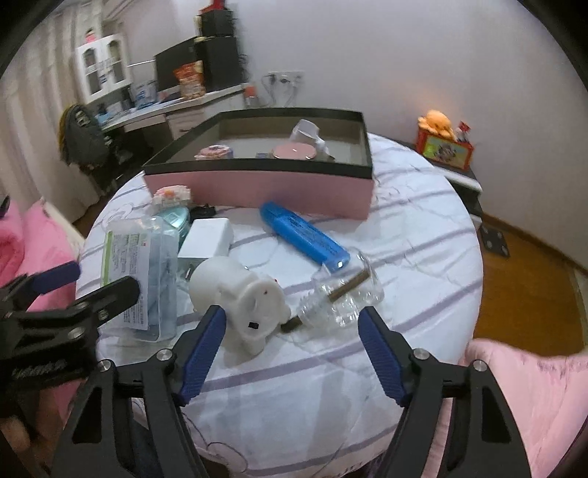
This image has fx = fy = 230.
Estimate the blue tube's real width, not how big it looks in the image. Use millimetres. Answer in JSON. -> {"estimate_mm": 26}
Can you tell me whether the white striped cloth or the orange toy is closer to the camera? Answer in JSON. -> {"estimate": "white striped cloth"}
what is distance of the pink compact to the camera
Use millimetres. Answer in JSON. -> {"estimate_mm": 214}
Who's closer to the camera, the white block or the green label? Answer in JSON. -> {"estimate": "green label"}
